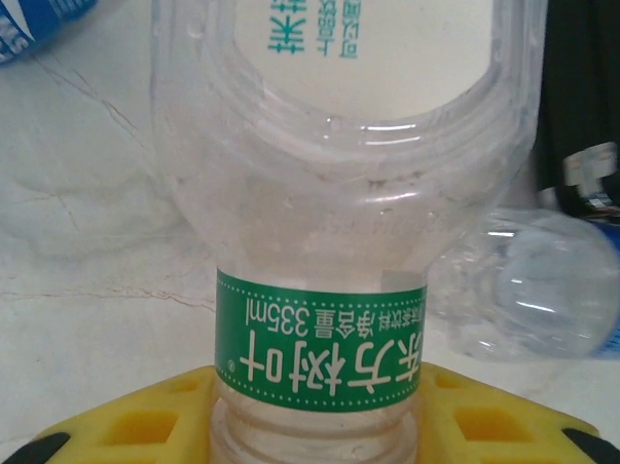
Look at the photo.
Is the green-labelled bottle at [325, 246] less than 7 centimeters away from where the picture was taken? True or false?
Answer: True.
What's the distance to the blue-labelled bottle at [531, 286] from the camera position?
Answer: The blue-labelled bottle at [531, 286] sits 13.8 centimeters from the camera.
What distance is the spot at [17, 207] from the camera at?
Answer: The distance between the camera and the spot at [17, 207] comes out to 15.0 centimeters.
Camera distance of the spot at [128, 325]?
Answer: From the lens, the spot at [128, 325] is about 15.2 centimeters away.
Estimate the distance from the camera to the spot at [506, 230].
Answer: The range from the camera to the spot at [506, 230] is 14.2 centimeters.
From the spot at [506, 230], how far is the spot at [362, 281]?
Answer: A straight line from the spot at [506, 230] to the spot at [362, 281] would be 11.5 centimeters long.
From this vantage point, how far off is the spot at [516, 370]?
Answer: The picture puts the spot at [516, 370] at a depth of 18.5 centimeters.
